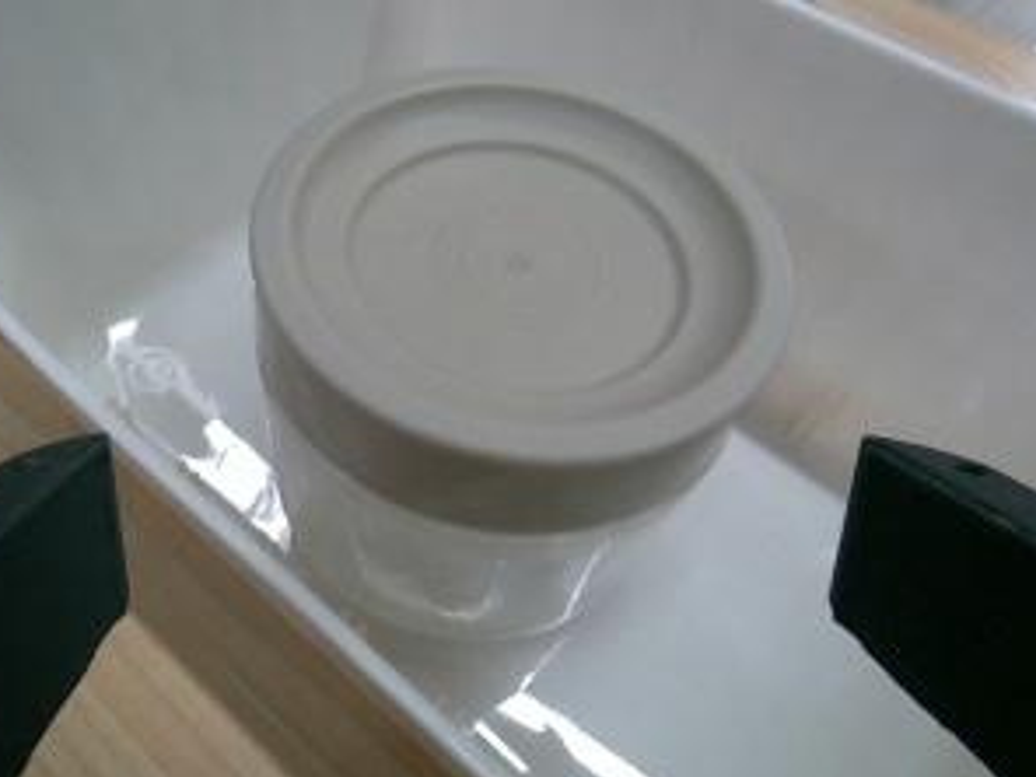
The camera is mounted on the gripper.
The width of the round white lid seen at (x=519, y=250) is three inches.
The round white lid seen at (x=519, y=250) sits five inches from the camera.
